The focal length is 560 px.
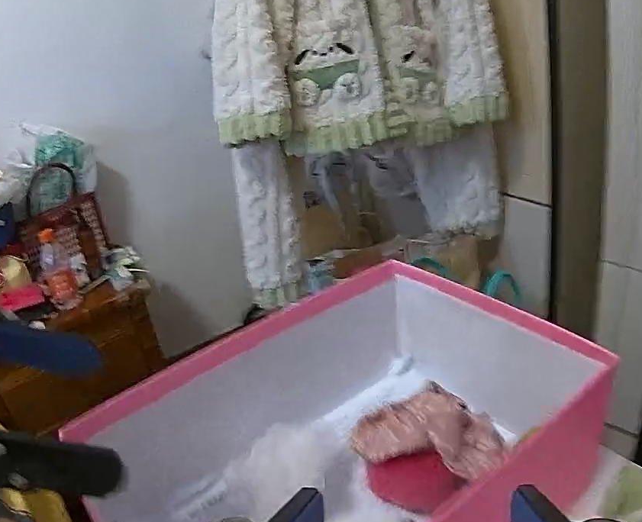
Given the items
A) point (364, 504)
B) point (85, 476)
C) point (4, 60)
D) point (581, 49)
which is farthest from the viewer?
point (4, 60)

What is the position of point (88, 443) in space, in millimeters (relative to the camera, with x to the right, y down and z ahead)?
(-151, 107, 327)

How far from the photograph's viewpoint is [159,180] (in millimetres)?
1508

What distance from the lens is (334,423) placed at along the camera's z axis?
44.1 cm

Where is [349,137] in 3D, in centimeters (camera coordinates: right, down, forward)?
(4.4, -21.6, 98.1)

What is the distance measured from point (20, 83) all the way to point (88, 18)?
22.8 centimetres

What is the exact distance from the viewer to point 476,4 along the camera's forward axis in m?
0.982

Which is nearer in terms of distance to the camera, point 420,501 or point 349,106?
point 420,501

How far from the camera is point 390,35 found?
98.2 cm

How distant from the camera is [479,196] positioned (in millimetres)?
1224

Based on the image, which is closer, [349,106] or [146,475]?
[146,475]

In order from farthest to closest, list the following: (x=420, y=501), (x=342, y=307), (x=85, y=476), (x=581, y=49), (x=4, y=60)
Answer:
1. (x=4, y=60)
2. (x=581, y=49)
3. (x=342, y=307)
4. (x=420, y=501)
5. (x=85, y=476)

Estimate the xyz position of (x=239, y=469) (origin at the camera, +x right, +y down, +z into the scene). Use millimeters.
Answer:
(-65, 153, 405)

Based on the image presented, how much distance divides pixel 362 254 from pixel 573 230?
1.599 feet

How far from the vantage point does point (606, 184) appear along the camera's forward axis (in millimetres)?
921

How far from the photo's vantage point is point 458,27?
999mm

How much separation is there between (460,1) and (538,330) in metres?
0.842

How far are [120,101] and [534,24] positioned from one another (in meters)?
1.002

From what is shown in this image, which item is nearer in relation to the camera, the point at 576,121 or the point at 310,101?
the point at 310,101

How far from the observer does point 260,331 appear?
0.393 m

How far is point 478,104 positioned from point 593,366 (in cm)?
81.7

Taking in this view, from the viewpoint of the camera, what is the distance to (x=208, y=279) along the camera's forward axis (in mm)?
1669

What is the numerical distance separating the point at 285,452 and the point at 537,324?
211mm
